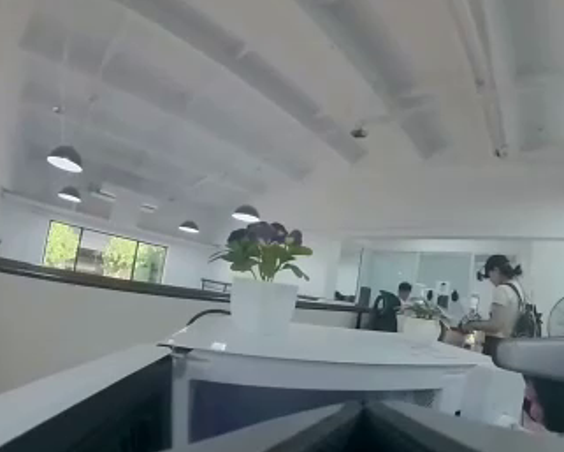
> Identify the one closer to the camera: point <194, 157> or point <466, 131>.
point <466, 131>
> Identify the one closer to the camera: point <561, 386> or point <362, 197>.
point <561, 386>
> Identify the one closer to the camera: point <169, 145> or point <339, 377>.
point <339, 377>
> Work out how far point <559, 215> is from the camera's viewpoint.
2.14 m
